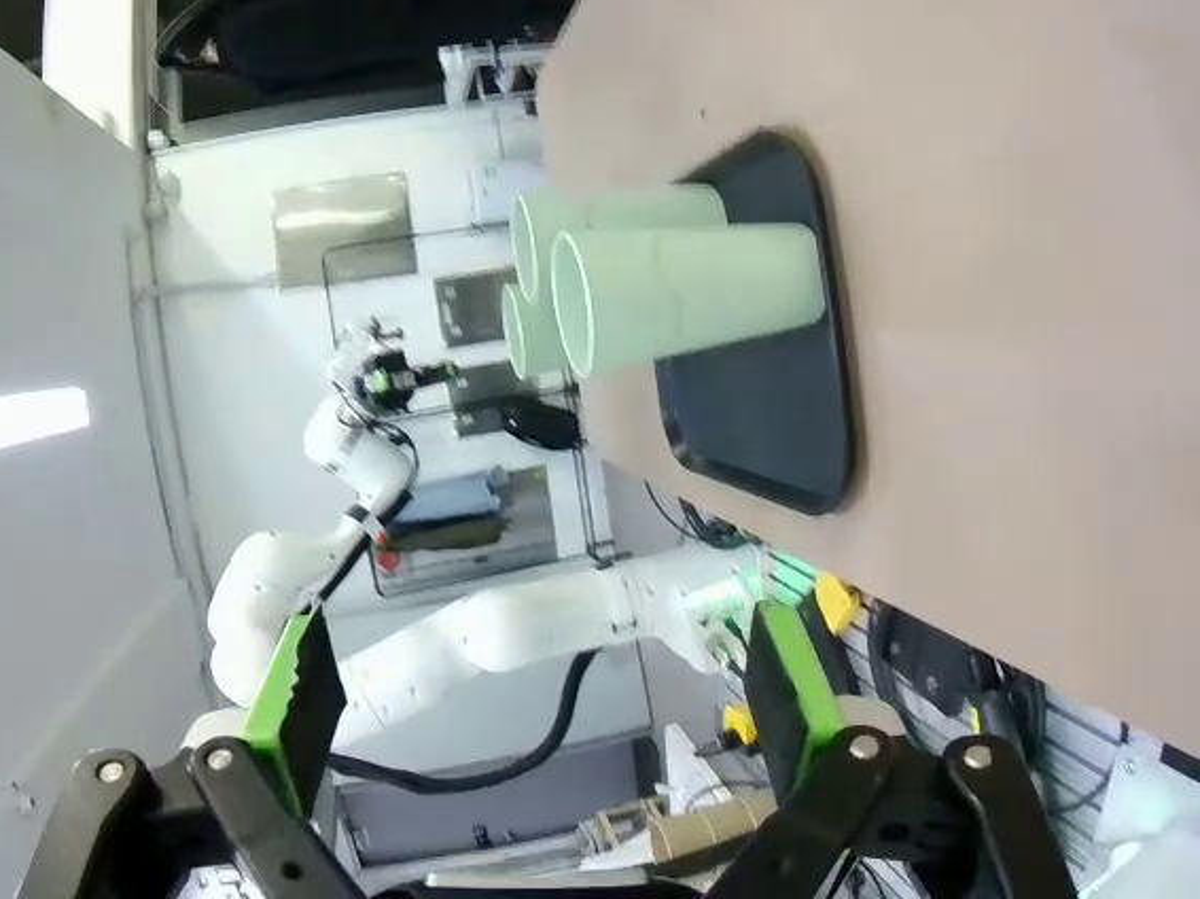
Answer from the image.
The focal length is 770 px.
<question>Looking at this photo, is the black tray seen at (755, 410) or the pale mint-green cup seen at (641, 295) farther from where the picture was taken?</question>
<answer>The black tray</answer>
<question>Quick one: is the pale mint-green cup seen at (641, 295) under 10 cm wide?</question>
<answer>Yes</answer>
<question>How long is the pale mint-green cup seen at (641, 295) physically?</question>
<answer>170 mm</answer>
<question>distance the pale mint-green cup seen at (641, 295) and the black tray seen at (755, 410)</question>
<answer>212 mm</answer>
